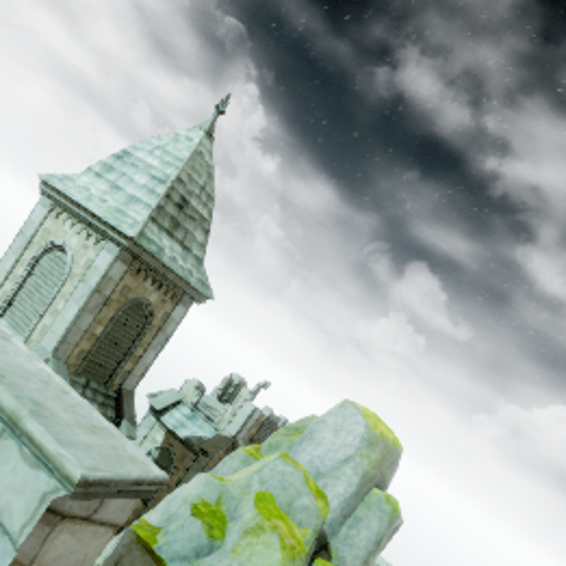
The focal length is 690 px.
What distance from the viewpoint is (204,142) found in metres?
27.3

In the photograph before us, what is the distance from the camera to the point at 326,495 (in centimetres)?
1605

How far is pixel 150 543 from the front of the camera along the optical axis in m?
13.7

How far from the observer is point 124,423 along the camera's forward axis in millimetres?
25831

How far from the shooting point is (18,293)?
24957mm

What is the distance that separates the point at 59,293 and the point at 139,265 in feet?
9.90

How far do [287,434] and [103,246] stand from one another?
9508 millimetres

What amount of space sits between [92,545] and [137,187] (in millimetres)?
23002

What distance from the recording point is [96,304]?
2376cm

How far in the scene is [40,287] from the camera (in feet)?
81.0

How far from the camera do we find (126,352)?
85.6 ft

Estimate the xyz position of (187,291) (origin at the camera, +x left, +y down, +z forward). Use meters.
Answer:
(3.77, 0.48, 26.75)

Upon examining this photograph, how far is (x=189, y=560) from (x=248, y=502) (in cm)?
187

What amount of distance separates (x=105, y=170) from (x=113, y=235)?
3746 millimetres

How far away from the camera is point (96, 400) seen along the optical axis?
25306mm

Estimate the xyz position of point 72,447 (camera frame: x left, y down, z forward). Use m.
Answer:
(1.01, 0.79, 3.14)

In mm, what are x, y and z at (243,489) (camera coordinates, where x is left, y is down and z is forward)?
(911, 4737, 15292)
